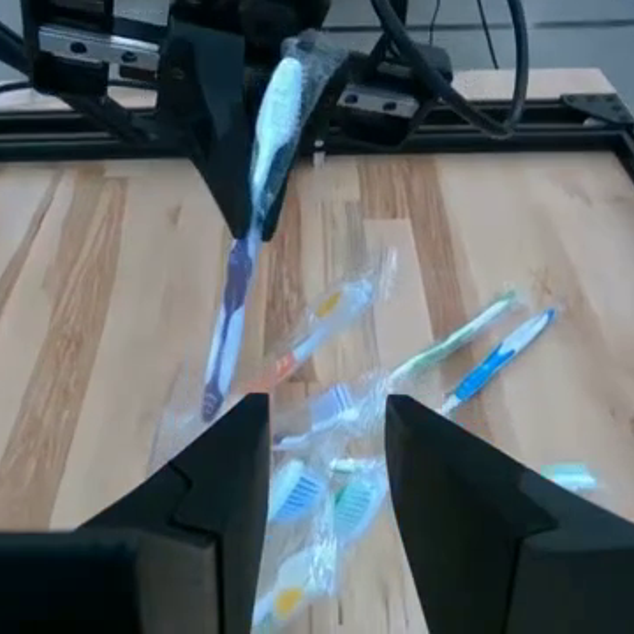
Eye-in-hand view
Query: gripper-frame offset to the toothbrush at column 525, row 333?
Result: Move 18.0 centimetres right, 10.7 centimetres down and 30.6 centimetres forward.
